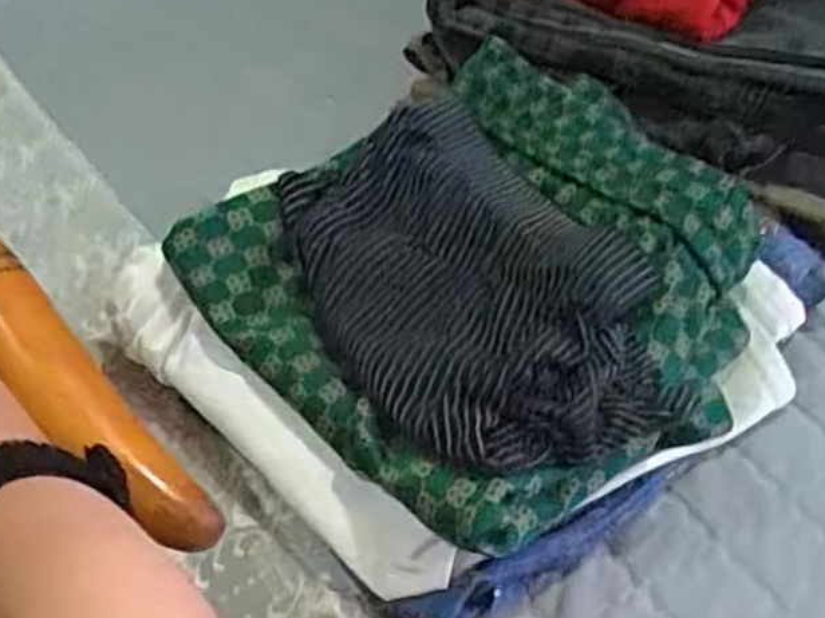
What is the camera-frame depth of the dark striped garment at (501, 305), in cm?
49.6
